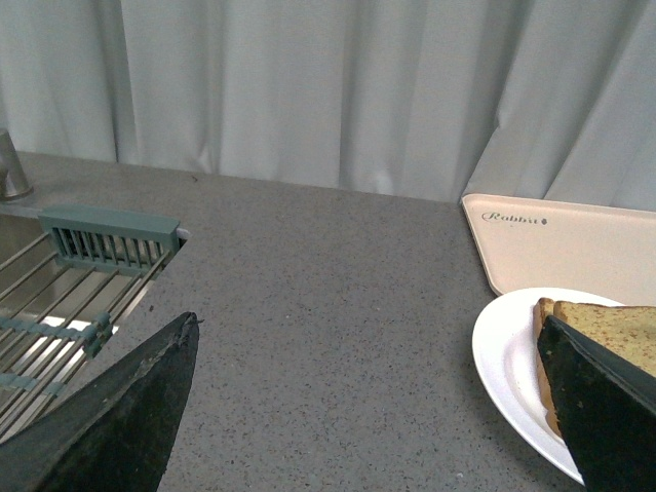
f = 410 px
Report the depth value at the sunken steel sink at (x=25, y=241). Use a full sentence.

The z-distance from the camera to the sunken steel sink at (x=25, y=241) is 58.1cm.

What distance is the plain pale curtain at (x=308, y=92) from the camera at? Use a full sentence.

From the viewpoint of this photo, the plain pale curtain at (x=308, y=92) is 60.8cm away.

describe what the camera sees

A kitchen counter with a rack over a sink on the left, sliced bread on a dish and a pale pink board on the right, and a pale curtain behind.

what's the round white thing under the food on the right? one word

plate

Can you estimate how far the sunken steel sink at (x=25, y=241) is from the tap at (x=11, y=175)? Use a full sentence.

Measured point to point, the tap at (x=11, y=175) and the sunken steel sink at (x=25, y=241) are 11.0cm apart.

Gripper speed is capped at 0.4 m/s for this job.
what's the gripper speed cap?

0.4 m/s

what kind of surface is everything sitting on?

dark grey speckled countertop

